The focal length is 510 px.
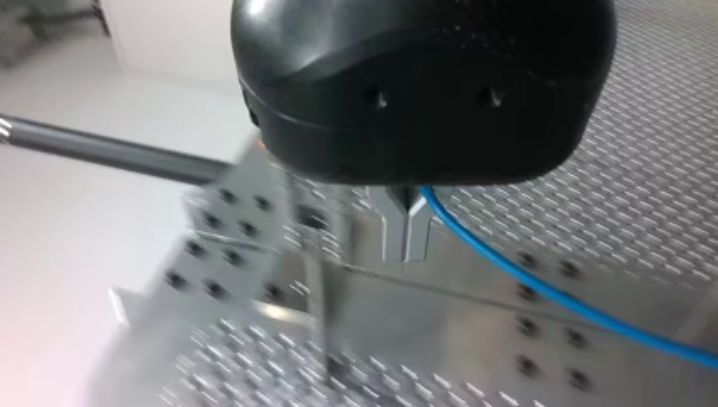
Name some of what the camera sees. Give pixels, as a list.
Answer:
- blue cable (552, 294)

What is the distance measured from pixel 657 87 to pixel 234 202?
49.3cm

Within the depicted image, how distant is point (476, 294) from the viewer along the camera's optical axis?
0.37m

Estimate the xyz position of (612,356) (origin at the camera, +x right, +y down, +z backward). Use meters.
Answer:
(0.160, 0.091, -0.333)

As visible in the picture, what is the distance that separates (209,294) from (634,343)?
287mm

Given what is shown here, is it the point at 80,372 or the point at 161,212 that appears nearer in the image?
the point at 80,372

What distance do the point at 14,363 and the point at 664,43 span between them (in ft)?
4.39

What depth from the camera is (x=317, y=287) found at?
0.36 meters

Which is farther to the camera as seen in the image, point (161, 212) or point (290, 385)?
point (161, 212)

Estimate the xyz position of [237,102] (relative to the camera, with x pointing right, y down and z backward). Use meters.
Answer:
(-0.439, -0.393, -1.806)

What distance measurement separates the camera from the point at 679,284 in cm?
38.0

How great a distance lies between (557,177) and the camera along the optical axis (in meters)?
0.47

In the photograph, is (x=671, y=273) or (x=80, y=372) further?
(x=80, y=372)

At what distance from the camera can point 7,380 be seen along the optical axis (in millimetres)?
1080

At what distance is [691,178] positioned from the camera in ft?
1.55

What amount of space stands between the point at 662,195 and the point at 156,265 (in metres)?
1.17

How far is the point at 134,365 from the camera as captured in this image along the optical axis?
0.32m

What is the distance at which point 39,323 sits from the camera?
118.2cm
